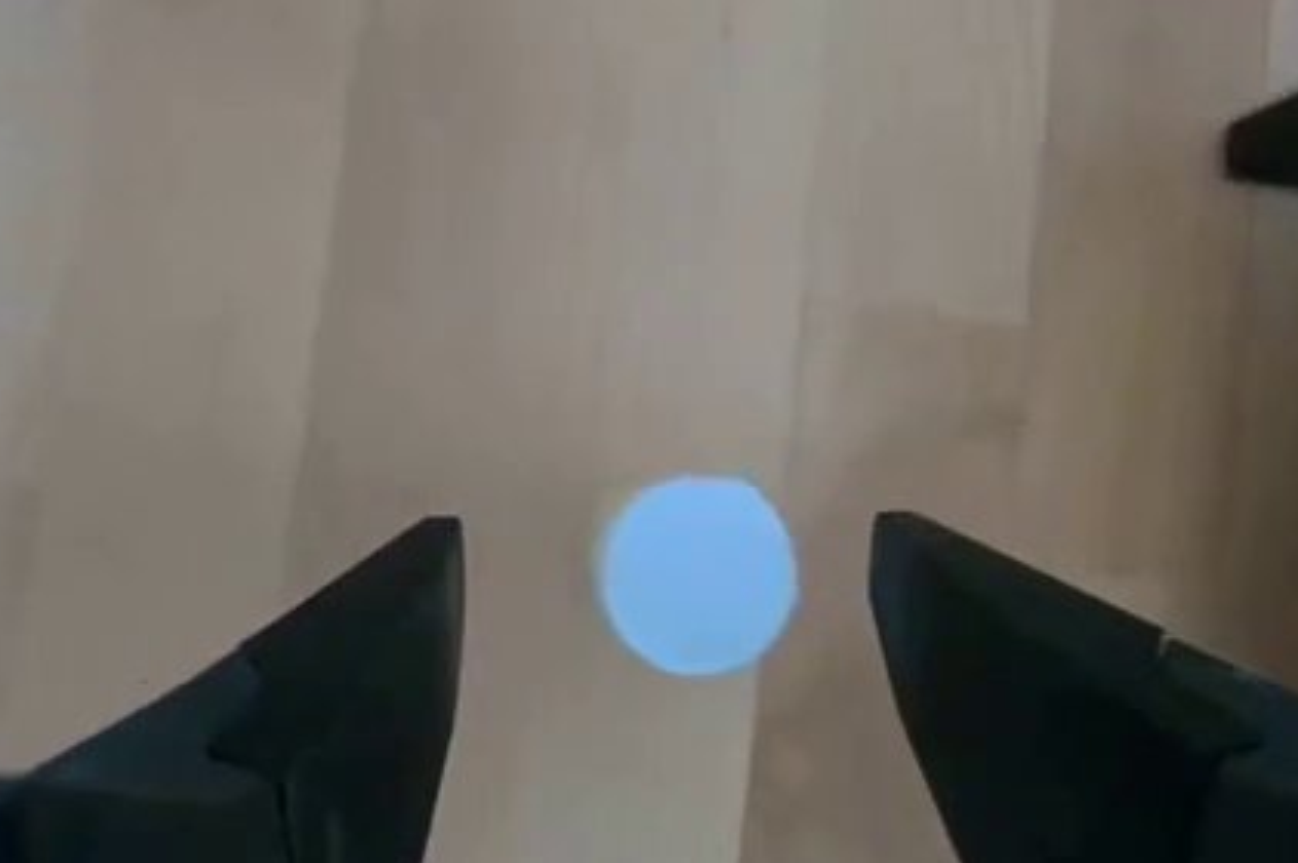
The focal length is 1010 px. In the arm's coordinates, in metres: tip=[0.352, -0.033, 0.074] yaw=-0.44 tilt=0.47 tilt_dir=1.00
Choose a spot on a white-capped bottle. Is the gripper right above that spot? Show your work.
White-capped bottle: pixel (698, 577)
Spot straight below the gripper: (654, 557)
Gap right in the picture ≈ 0.006 m
Gap up in the picture ≈ -0.003 m
Picture right, in the arm's axes = (cos(yaw), sin(yaw)) = (cos(-0.44), sin(-0.44)) = (0.905, -0.426)
Picture up, in the arm's axes = (-sin(yaw), cos(yaw)) = (0.426, 0.905)
Move = gap right * picture right + gap up * picture up = 0.006 * (0.905, -0.426) + (-0.003) * (0.426, 0.905) = (0.004, -0.005) m
Target = tip + move = (0.352, -0.033) + (0.004, -0.005) = (0.356, -0.038) m
Length of the move = sqrt(0.004^2 + (-0.005)^2) = 0.006 m
Lined up (within 0.02 m)? 0.006 < 0.02, so yes
